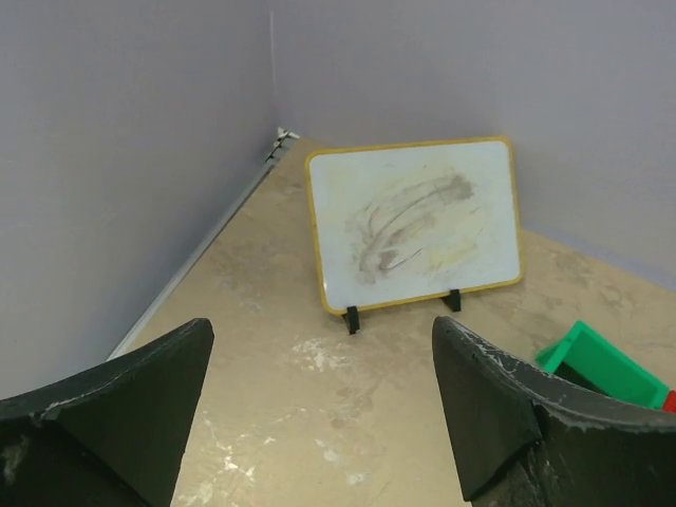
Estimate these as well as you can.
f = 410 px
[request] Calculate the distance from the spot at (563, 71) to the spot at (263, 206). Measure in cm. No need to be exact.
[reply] 44 centimetres
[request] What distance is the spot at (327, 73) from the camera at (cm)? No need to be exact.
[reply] 62 centimetres, roughly.
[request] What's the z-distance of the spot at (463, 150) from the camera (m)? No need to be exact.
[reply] Close to 0.57 metres.
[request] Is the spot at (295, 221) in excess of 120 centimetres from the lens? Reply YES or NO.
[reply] NO
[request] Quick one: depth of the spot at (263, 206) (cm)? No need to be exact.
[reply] The depth is 65 centimetres.
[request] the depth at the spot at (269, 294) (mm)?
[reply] 575 millimetres or so.
